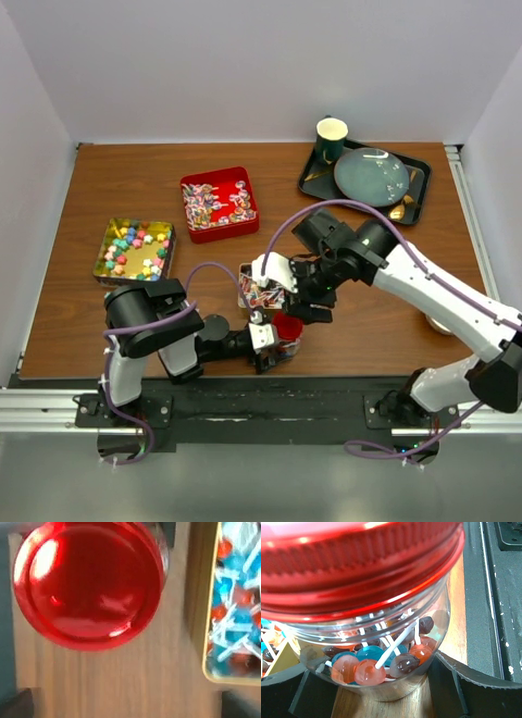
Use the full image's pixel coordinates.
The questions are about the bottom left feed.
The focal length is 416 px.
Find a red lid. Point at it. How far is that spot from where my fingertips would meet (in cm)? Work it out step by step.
Where the fingertips would meet: pixel (125, 696), depth ≈ 14.9 cm
Red lid: pixel (90, 577), depth ≈ 17.4 cm
Forward = object depth − fingertip depth = 17.4 − 14.9 = 2.5 cm
Right of the fingertips ≈ -1.5 cm
Down from the fingertips ≈ -4.7 cm
Straight-line distance = √(forward² + right² + down²) = √(2.5² + (-1.5)² + (-4.7)²) = 5.5 cm
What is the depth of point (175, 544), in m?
0.30
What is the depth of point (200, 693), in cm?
34.3
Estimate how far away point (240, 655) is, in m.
0.31
